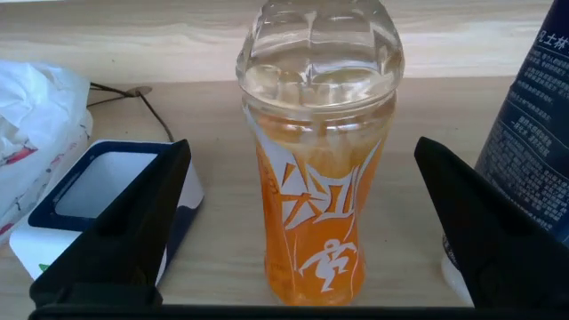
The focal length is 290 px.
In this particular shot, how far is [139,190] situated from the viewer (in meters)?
0.089

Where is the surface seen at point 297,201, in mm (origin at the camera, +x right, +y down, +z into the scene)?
(6, 19, 126)

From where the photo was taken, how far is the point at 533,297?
0.067 meters

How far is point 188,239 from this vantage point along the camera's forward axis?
10.19 inches

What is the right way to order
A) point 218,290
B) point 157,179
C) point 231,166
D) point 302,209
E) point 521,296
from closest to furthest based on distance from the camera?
point 521,296, point 157,179, point 302,209, point 218,290, point 231,166

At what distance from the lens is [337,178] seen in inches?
4.54

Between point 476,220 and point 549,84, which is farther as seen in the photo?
point 549,84

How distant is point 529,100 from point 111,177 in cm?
28.2

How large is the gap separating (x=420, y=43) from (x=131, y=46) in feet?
1.585

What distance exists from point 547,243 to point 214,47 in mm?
506

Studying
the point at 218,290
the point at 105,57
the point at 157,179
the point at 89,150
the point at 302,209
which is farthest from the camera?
the point at 105,57

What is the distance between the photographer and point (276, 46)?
0.321ft

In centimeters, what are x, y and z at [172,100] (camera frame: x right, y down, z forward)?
(-18.1, -9.4, 47.7)

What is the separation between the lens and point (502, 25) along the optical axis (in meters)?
0.427

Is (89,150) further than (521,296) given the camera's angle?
Yes

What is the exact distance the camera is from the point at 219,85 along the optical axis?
1.686 feet

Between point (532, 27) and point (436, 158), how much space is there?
483mm

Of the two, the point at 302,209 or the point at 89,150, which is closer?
the point at 302,209

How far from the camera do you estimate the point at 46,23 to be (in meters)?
0.496

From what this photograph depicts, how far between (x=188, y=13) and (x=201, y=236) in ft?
1.219

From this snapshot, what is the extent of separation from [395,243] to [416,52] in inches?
13.67

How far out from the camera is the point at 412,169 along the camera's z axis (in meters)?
0.315

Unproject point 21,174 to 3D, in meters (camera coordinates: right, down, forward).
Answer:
(-0.254, 0.016, 0.282)
